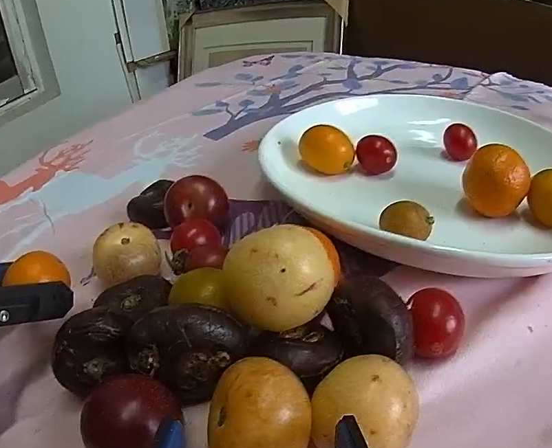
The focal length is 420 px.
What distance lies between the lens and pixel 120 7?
1338mm

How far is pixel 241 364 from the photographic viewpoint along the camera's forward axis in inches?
5.26

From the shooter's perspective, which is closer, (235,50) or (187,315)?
(187,315)

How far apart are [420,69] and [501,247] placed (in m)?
0.465

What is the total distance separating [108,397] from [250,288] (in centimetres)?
6.5

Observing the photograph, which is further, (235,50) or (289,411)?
(235,50)

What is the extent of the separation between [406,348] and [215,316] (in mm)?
74

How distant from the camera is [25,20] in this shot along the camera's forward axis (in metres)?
1.125

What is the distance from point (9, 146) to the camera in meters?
1.136

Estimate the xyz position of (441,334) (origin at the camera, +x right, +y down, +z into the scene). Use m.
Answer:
(0.068, 0.043, 0.161)

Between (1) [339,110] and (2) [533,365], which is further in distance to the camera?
(1) [339,110]

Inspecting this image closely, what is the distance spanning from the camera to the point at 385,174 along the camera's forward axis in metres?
0.307

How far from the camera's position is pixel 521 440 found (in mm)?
128

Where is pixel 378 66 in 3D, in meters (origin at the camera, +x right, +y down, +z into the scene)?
(0.158, -0.255, 0.628)

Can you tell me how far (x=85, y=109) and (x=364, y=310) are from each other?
1.451m

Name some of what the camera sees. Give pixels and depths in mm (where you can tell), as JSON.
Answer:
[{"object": "large yellow fruit", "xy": [279, 277], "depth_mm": 150}, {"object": "pale yellow fruit", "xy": [365, 407]}, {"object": "yellow-orange fruit", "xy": [259, 420], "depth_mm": 116}, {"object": "dark red plum", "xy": [129, 418], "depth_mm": 124}]

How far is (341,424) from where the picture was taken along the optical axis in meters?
0.106

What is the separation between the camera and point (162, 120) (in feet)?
1.612
